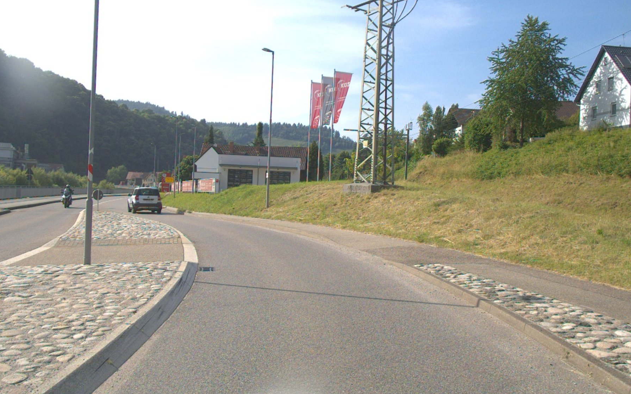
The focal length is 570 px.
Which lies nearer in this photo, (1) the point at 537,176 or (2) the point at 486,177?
(1) the point at 537,176

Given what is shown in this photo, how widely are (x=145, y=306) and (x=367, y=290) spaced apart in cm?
337

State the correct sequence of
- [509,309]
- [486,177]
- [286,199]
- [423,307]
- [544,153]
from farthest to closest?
[486,177]
[544,153]
[286,199]
[423,307]
[509,309]

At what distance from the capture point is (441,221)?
16.9 meters

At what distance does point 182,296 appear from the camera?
765cm

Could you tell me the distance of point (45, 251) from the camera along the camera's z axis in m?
13.1

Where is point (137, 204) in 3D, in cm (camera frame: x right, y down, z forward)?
(-1096, 42, 3488)

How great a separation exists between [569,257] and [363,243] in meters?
5.90

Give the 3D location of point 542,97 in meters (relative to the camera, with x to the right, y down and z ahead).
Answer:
(23.90, -9.95, 59.71)

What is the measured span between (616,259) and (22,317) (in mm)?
9170

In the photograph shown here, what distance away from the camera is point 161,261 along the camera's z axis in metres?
10.2

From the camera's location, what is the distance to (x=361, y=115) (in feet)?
84.7

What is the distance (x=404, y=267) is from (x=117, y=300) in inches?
234

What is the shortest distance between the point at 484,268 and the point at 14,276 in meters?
7.61

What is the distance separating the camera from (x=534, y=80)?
201ft

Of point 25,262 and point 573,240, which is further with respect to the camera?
point 573,240

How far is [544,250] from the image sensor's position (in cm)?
1098

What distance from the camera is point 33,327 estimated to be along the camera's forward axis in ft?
17.1

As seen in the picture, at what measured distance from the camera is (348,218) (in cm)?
2187

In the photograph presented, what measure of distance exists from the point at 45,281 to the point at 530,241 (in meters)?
9.59

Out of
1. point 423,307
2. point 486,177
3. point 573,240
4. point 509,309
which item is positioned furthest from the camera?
point 486,177

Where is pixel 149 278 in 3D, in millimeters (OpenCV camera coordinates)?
(-2381, 1119, 8167)

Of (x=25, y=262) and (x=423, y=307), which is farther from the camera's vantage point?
(x=25, y=262)
